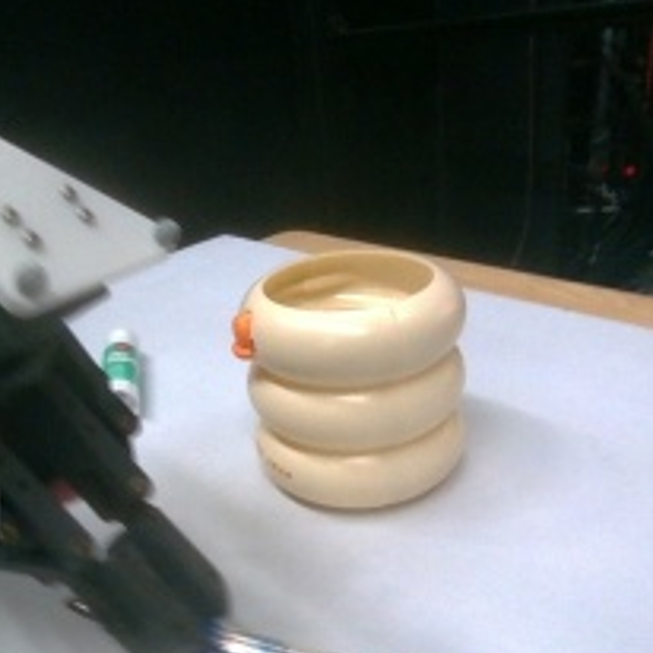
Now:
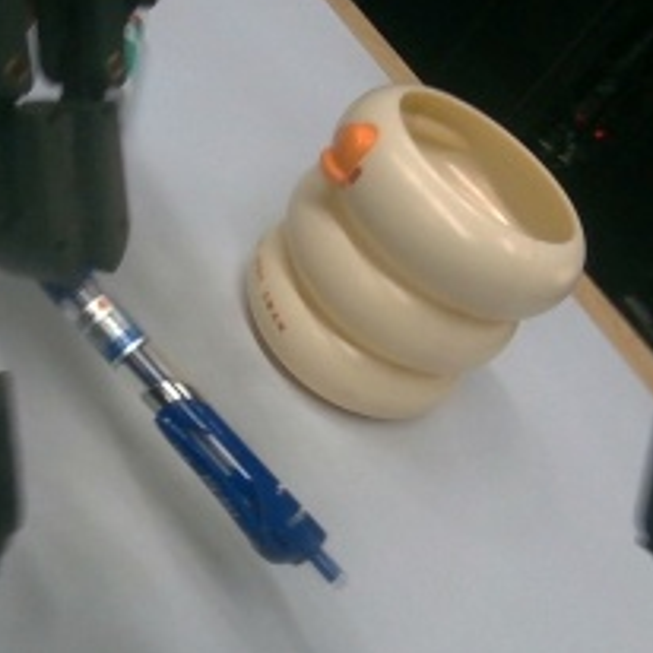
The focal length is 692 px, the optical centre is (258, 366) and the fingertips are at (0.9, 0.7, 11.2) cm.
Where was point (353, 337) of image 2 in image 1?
[352, 450]
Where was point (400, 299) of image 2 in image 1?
[359, 401]
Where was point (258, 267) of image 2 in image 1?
[259, 447]
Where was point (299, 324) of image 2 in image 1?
[302, 466]
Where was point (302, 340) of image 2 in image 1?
[312, 475]
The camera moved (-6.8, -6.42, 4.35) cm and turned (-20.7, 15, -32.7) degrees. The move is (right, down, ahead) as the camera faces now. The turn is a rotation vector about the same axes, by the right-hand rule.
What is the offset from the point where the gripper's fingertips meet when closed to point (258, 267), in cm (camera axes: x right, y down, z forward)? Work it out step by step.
Same point in image 1: (259, 447)
Lens distortion: small
With the camera's turn undone = (259, 447) rotated by (20.7, -15, 32.7) degrees = (106, 137)
Shift in x = 106 − 258 = -152 px
Pixels from centre = 106 − 258 = -152 px
Depth = (focal length × move right − pixels from centre × move ahead) ÷ shift = (692 × (-6.8) − (-152) × 4.35) ÷ (-152) = (-4705.6 − (-661.2)) ÷ (-152) = -4044.4 ÷ (-152) = 26.6 cm
Right of the camera = (x − centre x) × depth ÷ focal length = (258 − 258) × 26.6 ÷ 692 = 0.0 cm
Down from the camera = (y − centre y) × depth ÷ focal length = (267 − 366) × 26.6 ÷ 692 = -3.8 cm
From the fingertips = (right, down, depth) − fingertips = (0.0, -3.8, 26.6) − (0.9, 0.7, 11.2) = (-0.9, -4.5, 15.4) cm
Between the fingers? no
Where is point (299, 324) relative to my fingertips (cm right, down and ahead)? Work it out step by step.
Same point in image 1: (302, 466)
Lens distortion: small
With the camera's turn undone = (302, 466) rotated by (20.7, -15, 32.7) degrees = (135, 180)
Shift in x = 135 − 299 = -164 px
Pixels from centre = 135 − 258 = -123 px
Depth = (focal length × move right − pixels from centre × move ahead) ÷ shift = (692 × (-6.8) − (-123) × 4.35) ÷ (-164) = (-4705.6 − (-535.05)) ÷ (-164) = -4170.55 ÷ (-164) = 25.4 cm
Right of the camera = (x − centre x) × depth ÷ focal length = (299 − 258) × 25.4 ÷ 692 = 1.5 cm
Down from the camera = (y − centre y) × depth ÷ focal length = (324 − 366) × 25.4 ÷ 692 = -1.5 cm
From the fingertips = (right, down, depth) − fingertips = (1.5, -1.5, 25.4) − (0.9, 0.7, 11.2) = (0.6, -2.2, 14.2) cm
Between the fingers? no
